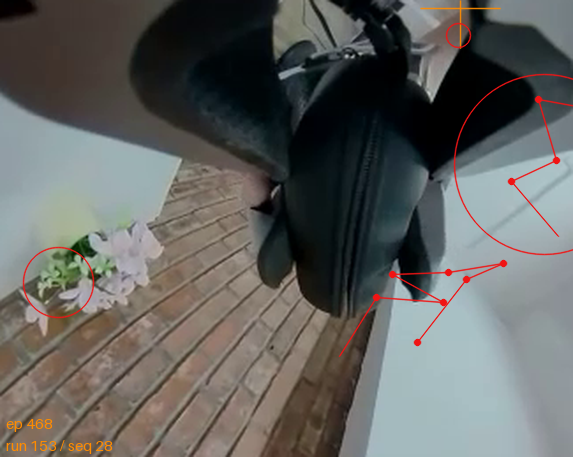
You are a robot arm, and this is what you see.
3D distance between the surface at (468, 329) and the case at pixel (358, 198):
154.0 cm.
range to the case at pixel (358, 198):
9.9 cm.
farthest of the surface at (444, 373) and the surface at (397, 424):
The surface at (444, 373).
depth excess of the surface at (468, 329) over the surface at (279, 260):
104.2 cm.
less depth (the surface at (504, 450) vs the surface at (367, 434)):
The surface at (367, 434).
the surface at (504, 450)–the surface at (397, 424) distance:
68.4 cm.
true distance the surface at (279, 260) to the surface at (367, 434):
48.5 cm.
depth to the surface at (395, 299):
88.1 cm.
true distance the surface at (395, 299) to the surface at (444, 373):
32.6 cm.
